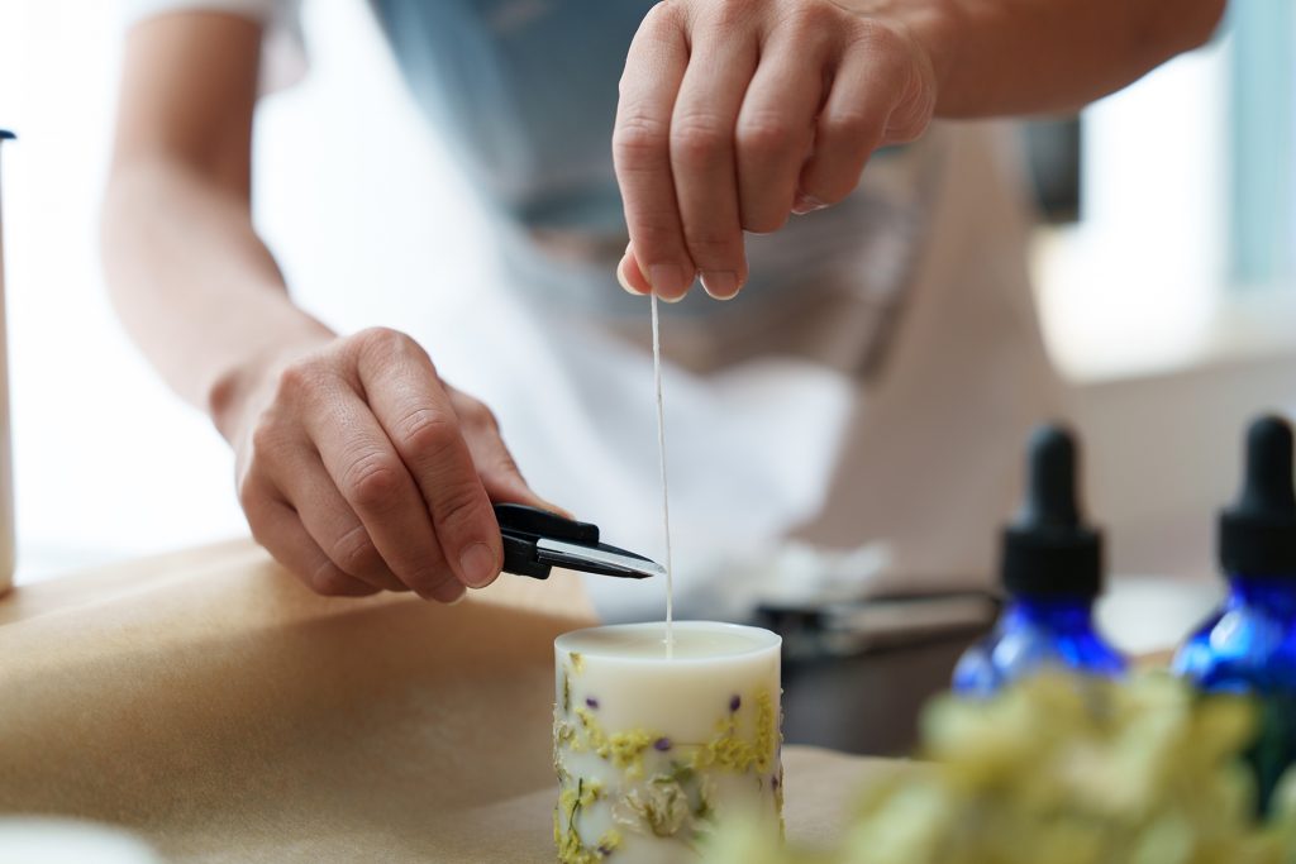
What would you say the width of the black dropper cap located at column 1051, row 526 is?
2.5 cm
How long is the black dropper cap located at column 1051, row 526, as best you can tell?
4.7 cm
